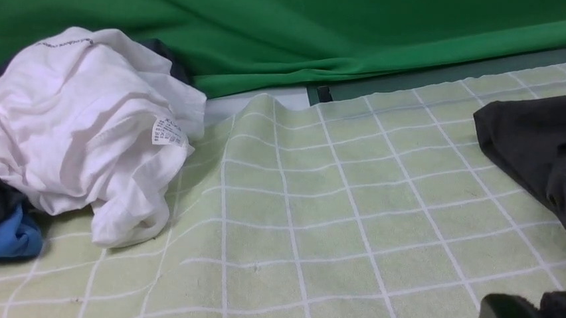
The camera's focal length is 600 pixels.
**Tell me the distance between pixel [218, 132] and the white garment @ [76, 125]. In m, please.**
About 0.152 meters apart.

**Compare the depth of pixel [218, 132] and pixel [392, 185]. Which is farther?**
Pixel [218, 132].

**Given 0.2 meters, is the white garment @ [76, 125] nearer the camera than that? Write 1 for yes and 0 for no.**
0

**Between pixel [379, 236] and pixel [436, 80], what's closest to the camera?**
It looks like pixel [379, 236] is nearer.

**Which is closer: pixel [527, 203], pixel [438, 45]?**
Closer: pixel [527, 203]

**What distance is pixel [503, 222] from the camera at? In m, please.**
About 0.391 meters.

**Please determine how far apart pixel [379, 236] and pixel [392, 185] are. In m, please.**
Around 0.063 meters.

